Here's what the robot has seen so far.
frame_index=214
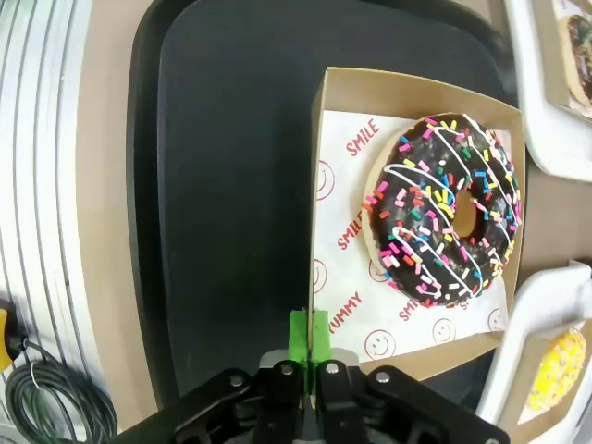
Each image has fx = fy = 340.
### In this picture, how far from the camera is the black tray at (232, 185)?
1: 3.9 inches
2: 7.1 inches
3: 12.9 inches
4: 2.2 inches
2

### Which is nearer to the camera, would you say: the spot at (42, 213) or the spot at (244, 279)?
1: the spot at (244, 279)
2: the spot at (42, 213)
1

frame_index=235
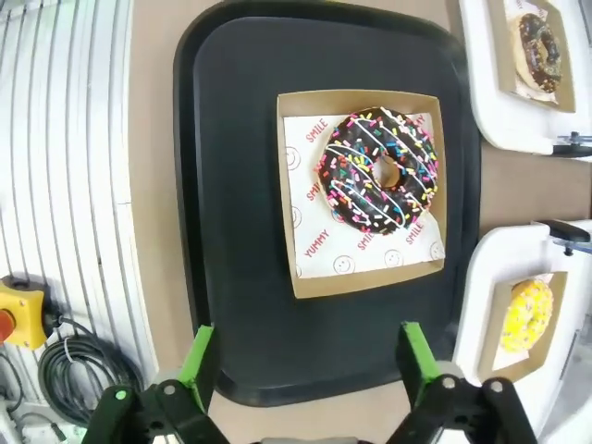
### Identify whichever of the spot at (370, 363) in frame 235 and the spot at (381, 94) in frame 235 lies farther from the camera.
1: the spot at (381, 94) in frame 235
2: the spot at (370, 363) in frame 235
2

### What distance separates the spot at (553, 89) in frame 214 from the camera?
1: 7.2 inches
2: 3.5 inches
1

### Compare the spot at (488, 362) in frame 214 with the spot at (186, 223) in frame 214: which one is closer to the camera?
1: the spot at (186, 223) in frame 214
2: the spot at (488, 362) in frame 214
1

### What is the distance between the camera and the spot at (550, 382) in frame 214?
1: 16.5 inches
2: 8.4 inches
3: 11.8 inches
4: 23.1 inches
2

